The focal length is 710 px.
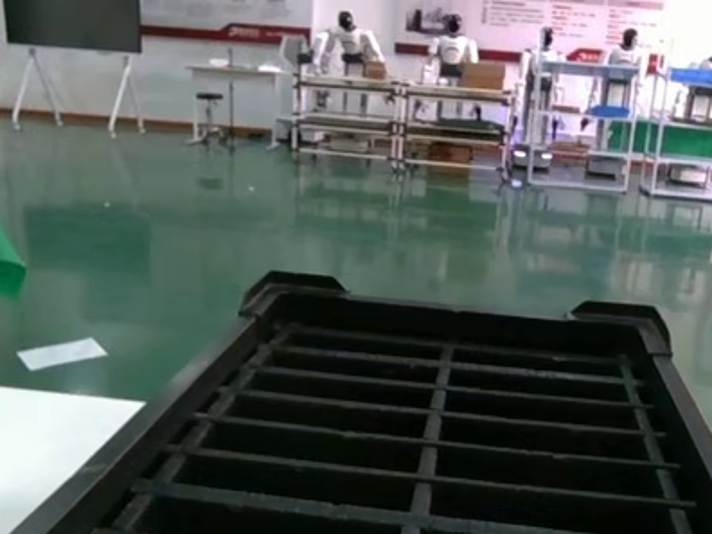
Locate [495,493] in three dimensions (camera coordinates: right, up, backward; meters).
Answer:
(0.079, -0.128, -0.389)

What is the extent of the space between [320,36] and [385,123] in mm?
1031

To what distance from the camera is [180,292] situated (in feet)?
10.790

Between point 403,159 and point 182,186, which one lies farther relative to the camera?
point 403,159

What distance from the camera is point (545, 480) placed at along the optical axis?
16.61 inches

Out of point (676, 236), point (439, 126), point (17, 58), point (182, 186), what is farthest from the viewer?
point (17, 58)

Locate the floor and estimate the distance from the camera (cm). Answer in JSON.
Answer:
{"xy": [132, 256], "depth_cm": 378.8}

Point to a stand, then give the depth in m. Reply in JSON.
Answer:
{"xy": [71, 8], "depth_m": 6.770}

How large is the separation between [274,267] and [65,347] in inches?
50.78

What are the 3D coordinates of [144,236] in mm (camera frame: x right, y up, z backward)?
(-1194, 172, -4200)

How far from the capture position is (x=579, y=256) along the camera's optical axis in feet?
13.865

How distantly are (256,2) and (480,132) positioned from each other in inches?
98.50

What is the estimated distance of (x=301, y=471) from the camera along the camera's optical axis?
1.325 ft

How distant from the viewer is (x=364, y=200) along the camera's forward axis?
551.0cm

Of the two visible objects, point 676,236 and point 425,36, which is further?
point 425,36

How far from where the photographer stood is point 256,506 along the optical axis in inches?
14.58

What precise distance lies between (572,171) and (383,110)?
1.817 metres

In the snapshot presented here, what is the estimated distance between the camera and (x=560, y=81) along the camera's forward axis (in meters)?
6.043

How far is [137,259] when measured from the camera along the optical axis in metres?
3.758
